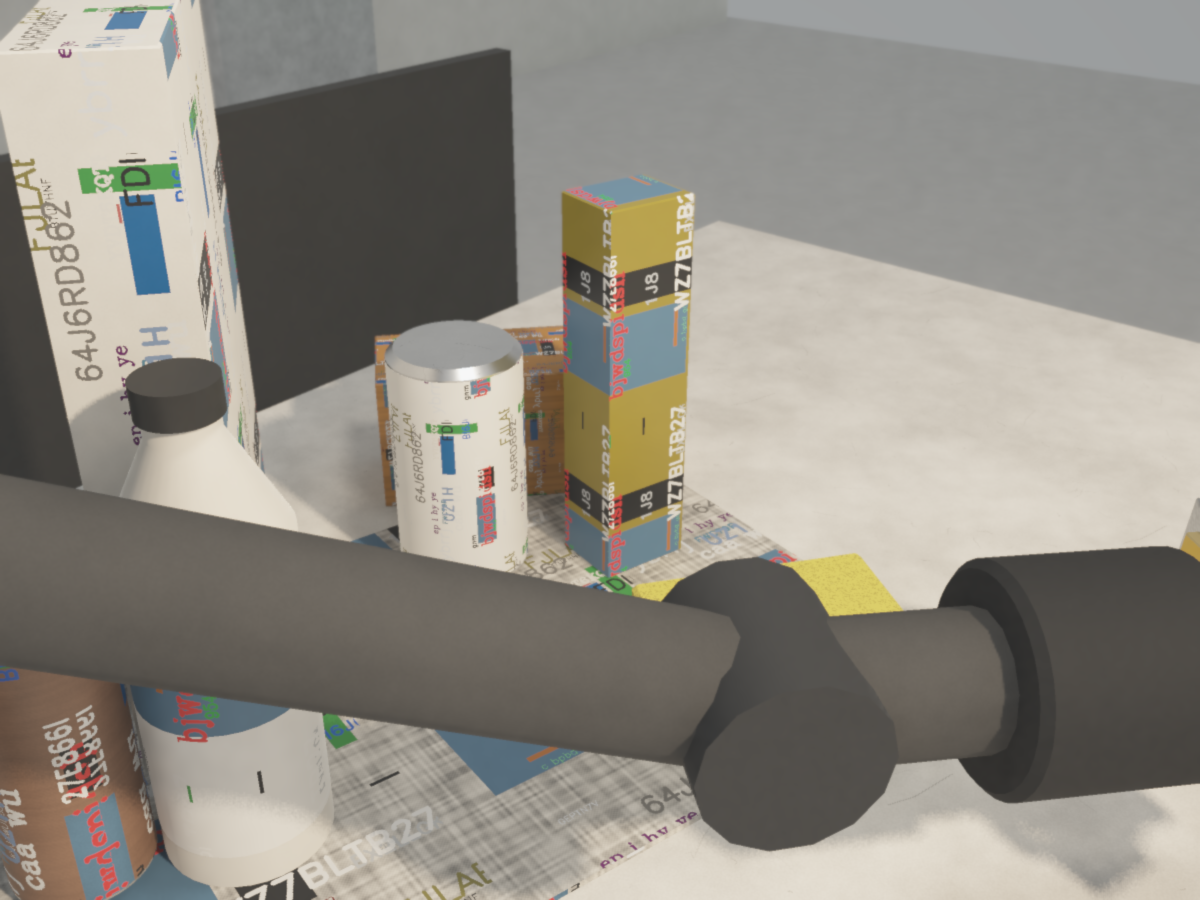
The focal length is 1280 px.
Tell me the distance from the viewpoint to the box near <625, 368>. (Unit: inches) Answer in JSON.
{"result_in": 24}
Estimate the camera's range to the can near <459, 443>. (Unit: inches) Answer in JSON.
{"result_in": 24}
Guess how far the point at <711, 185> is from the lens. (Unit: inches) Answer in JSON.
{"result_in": 132}
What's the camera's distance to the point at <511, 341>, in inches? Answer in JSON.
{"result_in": 24}
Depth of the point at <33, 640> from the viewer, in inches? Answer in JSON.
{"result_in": 12}
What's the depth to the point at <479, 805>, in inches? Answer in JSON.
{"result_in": 20}
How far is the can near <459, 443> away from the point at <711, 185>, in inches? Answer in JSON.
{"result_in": 113}
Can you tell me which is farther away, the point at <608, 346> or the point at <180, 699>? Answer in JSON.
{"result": "point at <608, 346>"}
